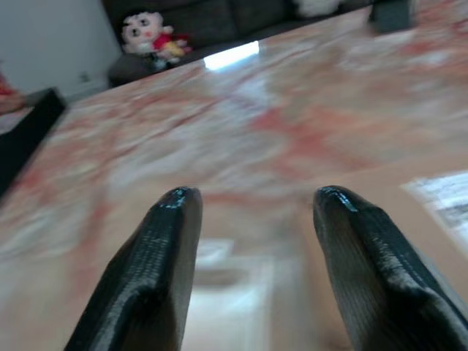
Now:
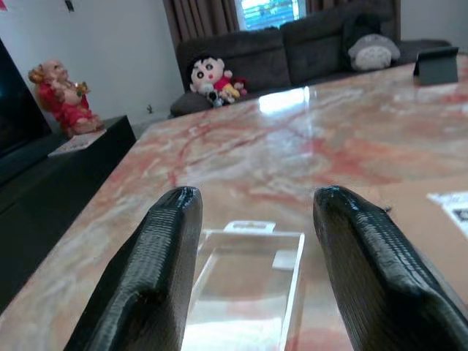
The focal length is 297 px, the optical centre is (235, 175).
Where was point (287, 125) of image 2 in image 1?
[236, 92]
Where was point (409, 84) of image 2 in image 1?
[364, 33]
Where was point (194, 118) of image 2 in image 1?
[128, 90]
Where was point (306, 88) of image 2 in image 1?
[254, 43]
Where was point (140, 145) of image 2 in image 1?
[63, 132]
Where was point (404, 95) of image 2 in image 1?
[359, 47]
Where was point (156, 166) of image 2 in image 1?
[82, 159]
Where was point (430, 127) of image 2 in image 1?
[394, 86]
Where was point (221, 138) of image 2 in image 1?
[158, 115]
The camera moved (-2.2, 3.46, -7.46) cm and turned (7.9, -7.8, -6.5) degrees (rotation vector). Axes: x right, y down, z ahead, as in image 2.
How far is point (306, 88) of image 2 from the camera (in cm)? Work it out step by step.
In image 1: (254, 43)
Lens distortion: small
Corrected for the turn = (254, 43) rotated by (-7.9, 7.8, 6.5) degrees = (305, 92)
Shift in y = 92 - 88 = 4 px, too small to triangulate
Depth by eye ~ 81.9 cm
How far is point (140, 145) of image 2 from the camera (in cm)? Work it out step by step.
In image 1: (63, 132)
Lens distortion: small
Corrected for the turn = (63, 132) rotated by (-7.9, 7.8, 6.5) degrees = (118, 159)
Shift in x = 118 - 140 = -22 px
Pixels from centre = 118 - 235 = -117 px
Depth = (focal length * move right - pixels from centre * move ahead) / shift = (297 * (-2.2) - (-117) * (-7.46)) / (-22) = (-653.4 - 872.82) / (-22) = -1526.22 / (-22) = 69.4 cm
